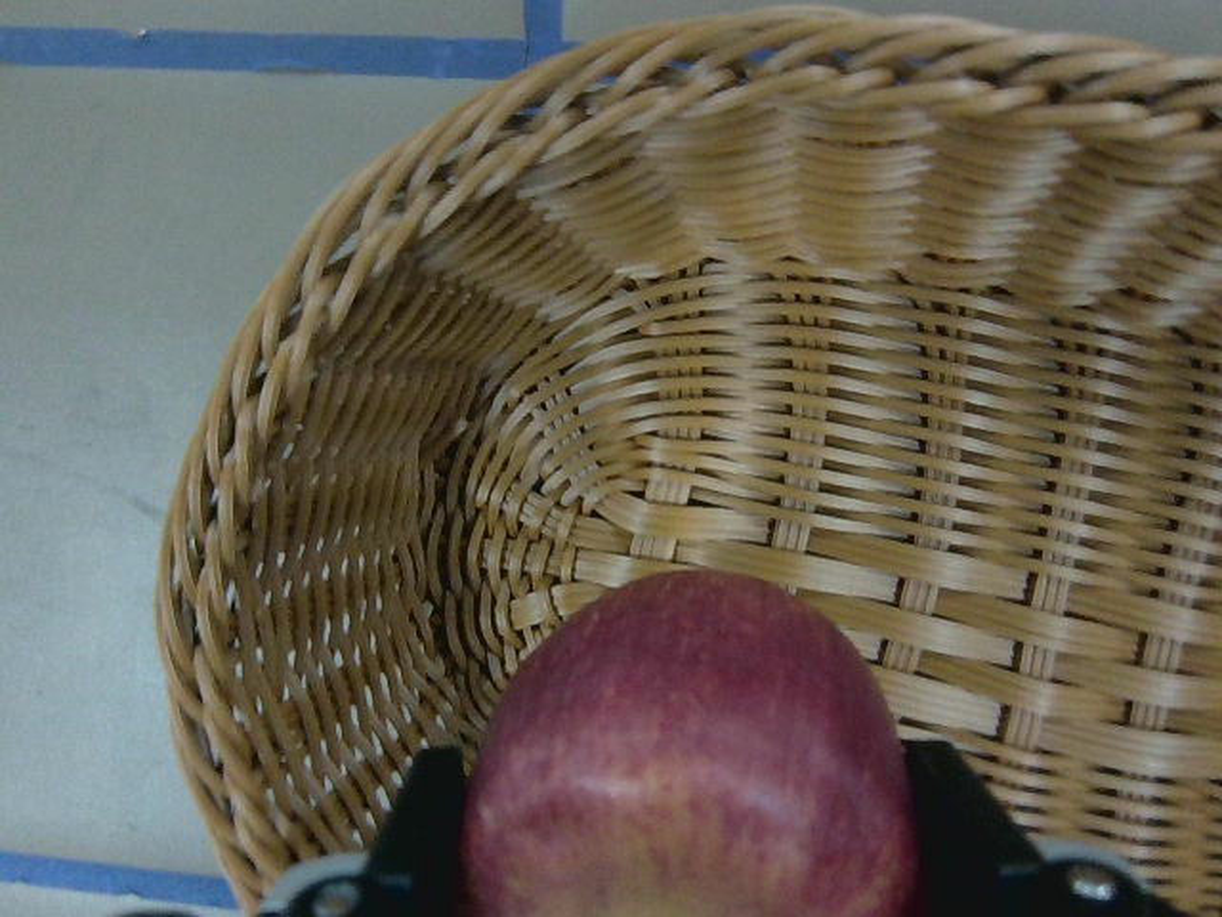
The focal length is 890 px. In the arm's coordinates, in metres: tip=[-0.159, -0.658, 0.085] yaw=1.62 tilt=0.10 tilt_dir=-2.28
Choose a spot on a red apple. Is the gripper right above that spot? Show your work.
Red apple: pixel (694, 753)
Spot straight below the gripper: (680, 778)
Error right in the picture: about 0.003 m
Error up in the picture: about 0.020 m
Picture right, in the arm's axes = (cos(yaw), sin(yaw)) = (cos(1.62), sin(1.62)) = (-0.049, 0.999)
Picture up, in the arm's axes = (-sin(yaw), cos(yaw)) = (-0.999, -0.049)
Move = error right * picture right + error up * picture up = 0.003 * (-0.049, 0.999) + 0.020 * (-0.999, -0.049) = (-0.020, 0.002) m
Target = tip + move = (-0.159, -0.658) + (-0.020, 0.002) = (-0.179, -0.656) m
Length of the move = sqrt((-0.020)^2 + 0.002^2) = 0.02010 m
Lined up (within 0.02 m)? 0.02010 >= 0.02, so no
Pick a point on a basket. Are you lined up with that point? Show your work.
Basket: pixel (829, 304)
Spot straight below the gripper: (680, 778)
Error right in the picture: about 0.039 m
Error up in the picture: about 0.091 m
Picture right, in the arm's axes = (cos(yaw), sin(yaw)) = (cos(1.62), sin(1.62)) = (-0.049, 0.999)
Picture up, in the arm's axes = (-sin(yaw), cos(yaw)) = (-0.999, -0.049)
Move = error right * picture right + error up * picture up = 0.039 * (-0.049, 0.999) + 0.091 * (-0.999, -0.049) = (-0.093, 0.035) m
Target = tip + move = (-0.159, -0.658) + (-0.093, 0.035) = (-0.252, -0.623) m
Length of the move = sqrt((-0.093)^2 + 0.035^2) = 0.099 m
Lined up (within 0.02 m)? 0.099 >= 0.02, so no
